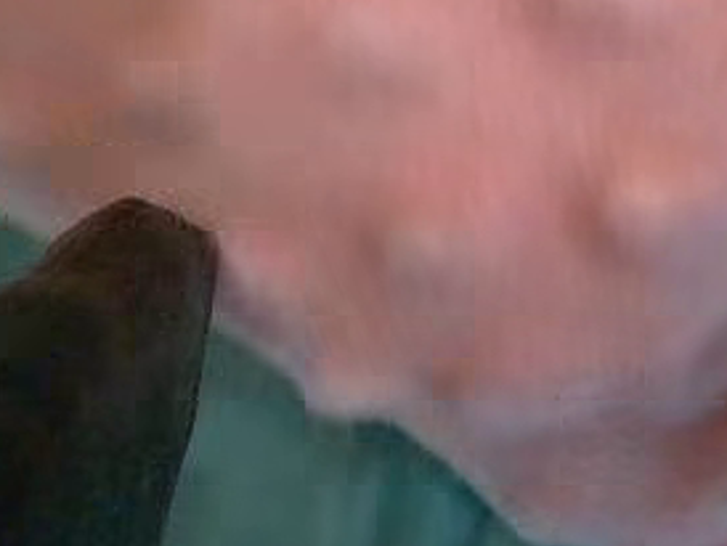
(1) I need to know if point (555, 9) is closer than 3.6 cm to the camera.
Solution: No.
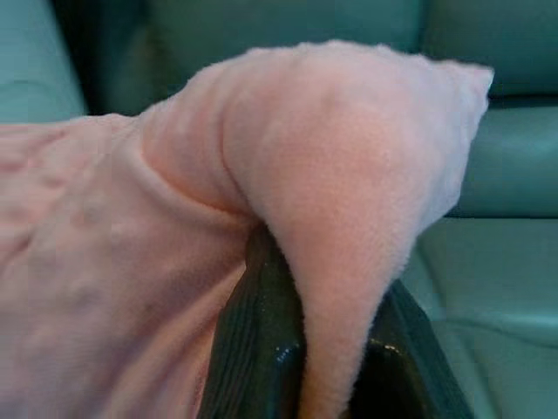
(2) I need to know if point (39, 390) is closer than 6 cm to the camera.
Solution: No.
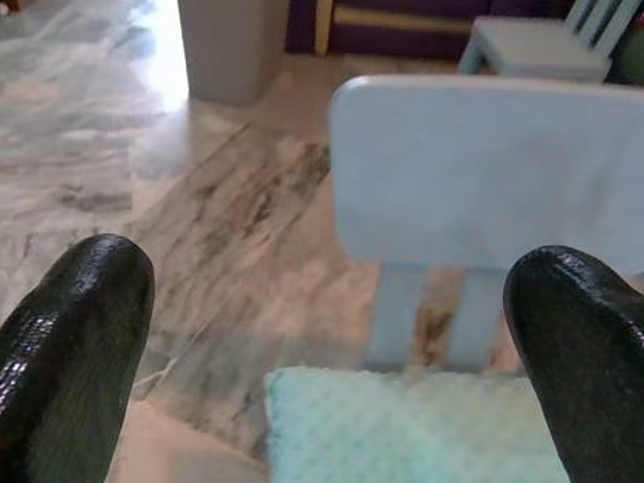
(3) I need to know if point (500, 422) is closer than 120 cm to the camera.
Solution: Yes.
